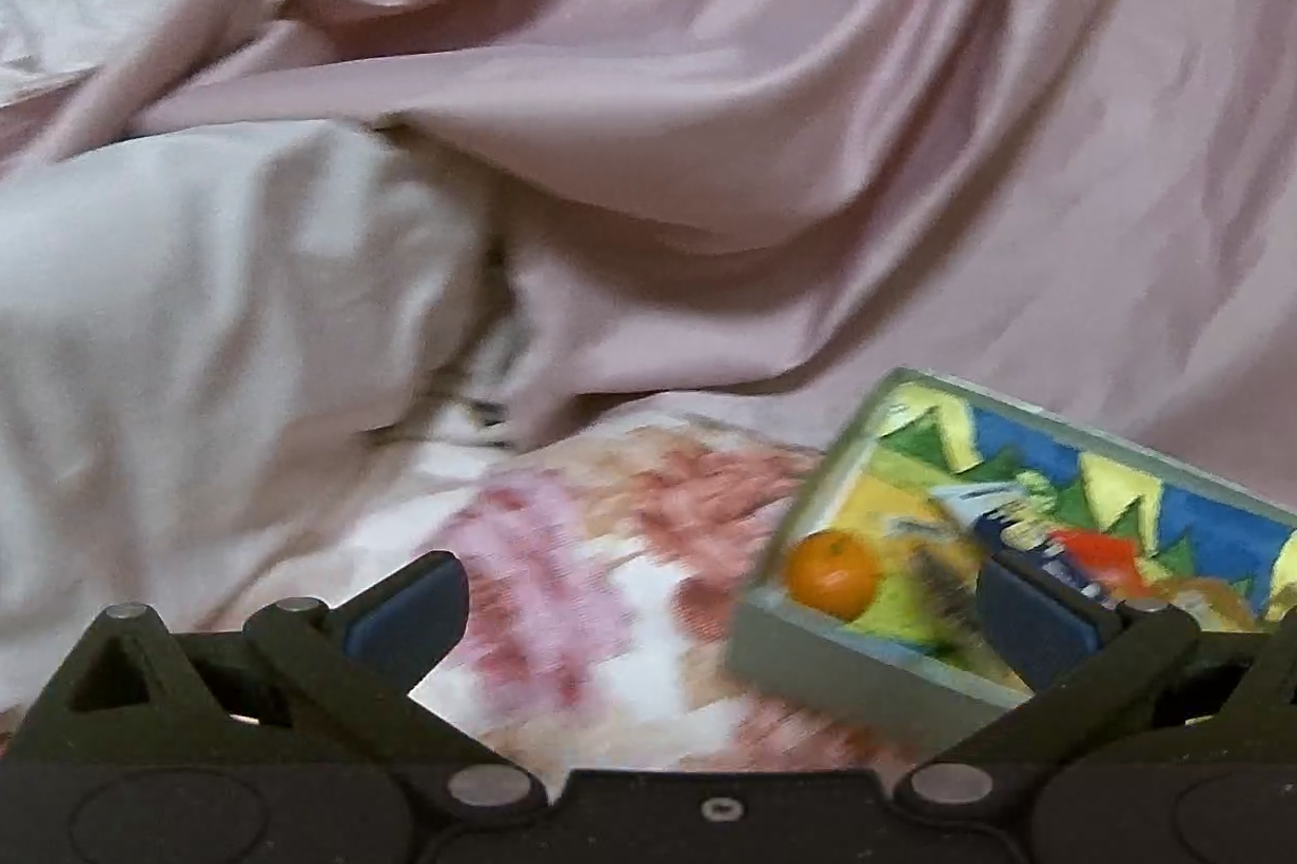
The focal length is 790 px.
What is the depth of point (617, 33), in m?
0.442
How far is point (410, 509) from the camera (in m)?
0.350
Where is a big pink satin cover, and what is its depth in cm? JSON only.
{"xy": [924, 12], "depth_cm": 39.8}
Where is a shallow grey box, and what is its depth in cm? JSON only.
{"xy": [851, 670], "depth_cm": 22.5}
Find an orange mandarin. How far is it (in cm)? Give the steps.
Pixel: (828, 571)
Endpoints: (789, 552), (876, 590)
Size in pixels = √((876 - 789)² + (590 - 552)²) = 95 px
True size ≈ 3.5 cm
Depth = focal length · true size / size in pixels = 790 · 3.5 / 95 = 29.1 cm
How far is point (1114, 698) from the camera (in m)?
0.070
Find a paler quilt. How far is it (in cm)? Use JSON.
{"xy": [135, 329], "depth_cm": 20.7}
